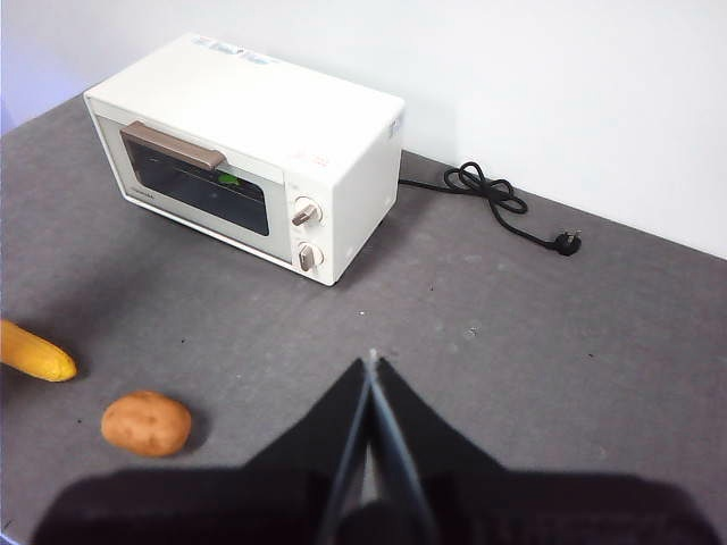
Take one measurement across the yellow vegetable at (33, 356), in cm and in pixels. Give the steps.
Actual size ~ 4.0 cm
Endpoints: (26, 372), (42, 339)
Apparent size = sqrt((42 - 26)**2 + (372 - 339)**2) = 37 px
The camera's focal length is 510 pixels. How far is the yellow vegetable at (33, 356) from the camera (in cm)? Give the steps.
Distance from the camera = focal length * actual size / apparent size = 510 * 4.0 / 37 = 55.1 cm
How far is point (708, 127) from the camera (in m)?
0.700
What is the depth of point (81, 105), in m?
0.970
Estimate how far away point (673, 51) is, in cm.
65.5
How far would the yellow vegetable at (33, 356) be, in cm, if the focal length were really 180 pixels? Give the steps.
Distance from the camera = focal length * actual size / apparent size = 180 * 4.0 / 37 = 19.5 cm
